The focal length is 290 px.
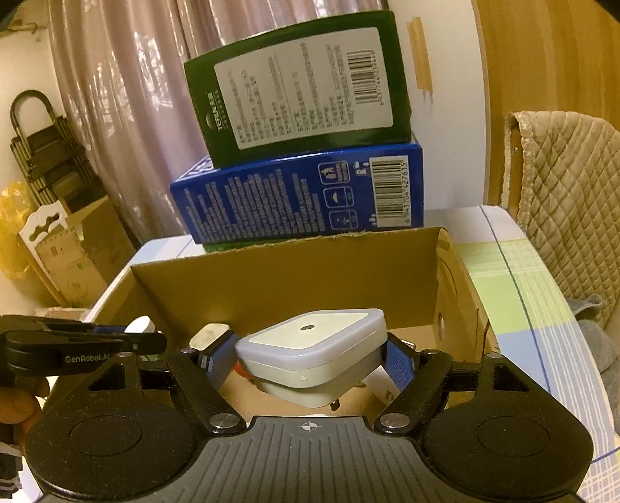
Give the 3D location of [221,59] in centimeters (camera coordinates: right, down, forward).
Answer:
(-8.1, -19.1, 20.7)

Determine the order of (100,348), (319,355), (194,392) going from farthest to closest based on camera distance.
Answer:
(100,348)
(319,355)
(194,392)

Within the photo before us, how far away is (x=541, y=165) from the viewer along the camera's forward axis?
1.090 feet

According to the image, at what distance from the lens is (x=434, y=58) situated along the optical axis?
0.52m

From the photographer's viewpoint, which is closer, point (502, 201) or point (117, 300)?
point (117, 300)

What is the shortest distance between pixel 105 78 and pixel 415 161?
169.4 cm

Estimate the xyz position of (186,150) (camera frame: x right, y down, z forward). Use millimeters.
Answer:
(-623, -592, 1295)

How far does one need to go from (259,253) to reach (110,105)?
161.1 cm

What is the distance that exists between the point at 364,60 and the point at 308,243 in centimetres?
16.7

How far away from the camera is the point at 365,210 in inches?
11.09

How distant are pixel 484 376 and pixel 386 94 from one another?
227 mm

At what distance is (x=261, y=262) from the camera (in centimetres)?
26.6

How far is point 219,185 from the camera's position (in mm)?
293

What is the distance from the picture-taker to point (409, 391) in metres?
0.07

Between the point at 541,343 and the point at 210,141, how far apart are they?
1.368 ft

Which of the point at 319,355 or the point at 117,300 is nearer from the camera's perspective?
the point at 319,355

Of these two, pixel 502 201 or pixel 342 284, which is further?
pixel 502 201

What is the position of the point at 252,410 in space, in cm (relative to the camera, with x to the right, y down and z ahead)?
(-5.8, 14.6, 26.6)

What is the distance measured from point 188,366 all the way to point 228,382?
0.24 metres

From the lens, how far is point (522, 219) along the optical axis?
1.287ft

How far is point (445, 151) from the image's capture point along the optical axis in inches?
25.43

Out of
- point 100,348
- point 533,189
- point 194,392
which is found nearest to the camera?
point 194,392

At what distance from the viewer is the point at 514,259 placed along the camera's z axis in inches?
13.51
